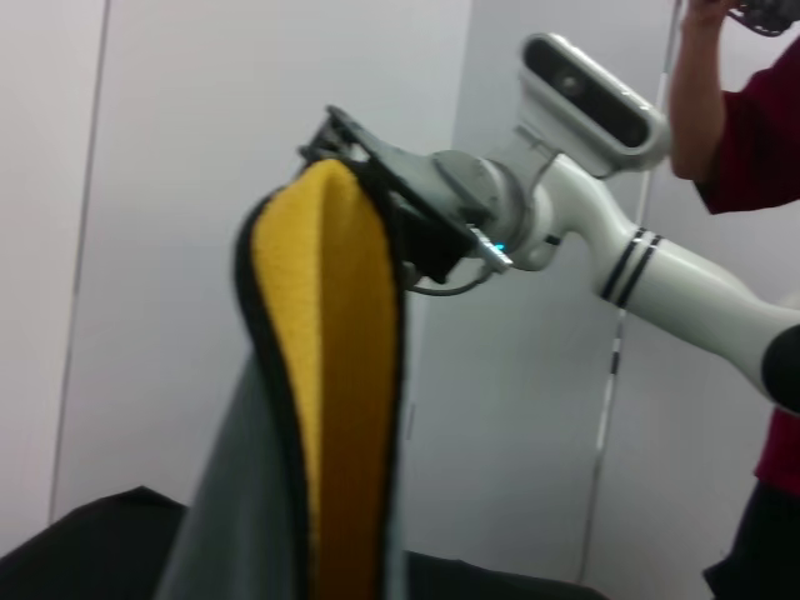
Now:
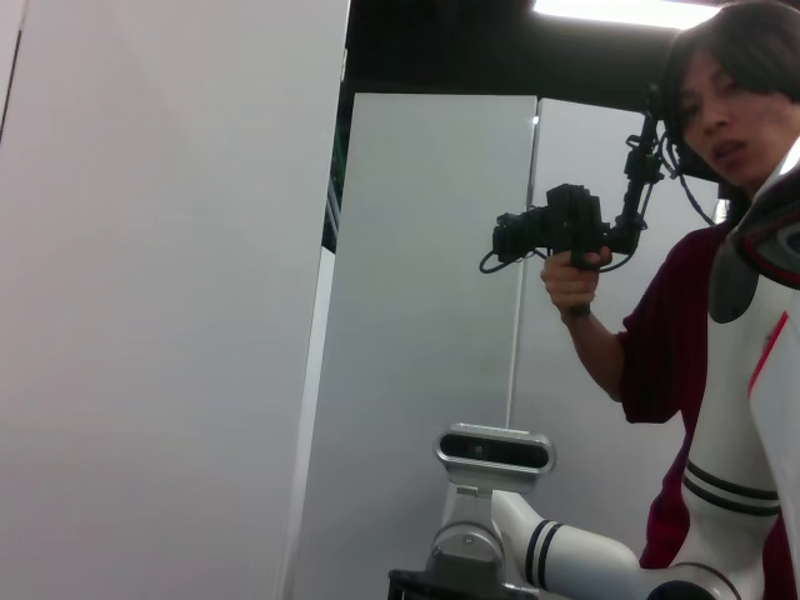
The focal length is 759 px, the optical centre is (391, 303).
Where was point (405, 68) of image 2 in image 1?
out of view
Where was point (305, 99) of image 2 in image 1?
out of view
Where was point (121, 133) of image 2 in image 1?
out of view
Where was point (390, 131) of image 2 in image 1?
out of view
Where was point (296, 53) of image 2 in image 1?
out of view
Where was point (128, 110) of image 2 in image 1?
out of view
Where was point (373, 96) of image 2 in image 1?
out of view
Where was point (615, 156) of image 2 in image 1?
out of view
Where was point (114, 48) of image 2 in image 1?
out of view
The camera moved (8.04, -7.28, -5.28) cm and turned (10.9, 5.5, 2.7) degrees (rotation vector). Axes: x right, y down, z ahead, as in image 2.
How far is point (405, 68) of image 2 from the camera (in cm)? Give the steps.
In image 1: out of view, so can't triangulate
Depth by eye ≈ 470.1 cm
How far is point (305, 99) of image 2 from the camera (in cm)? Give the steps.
In image 1: out of view, so can't triangulate
Depth by eye ≈ 94.8 cm
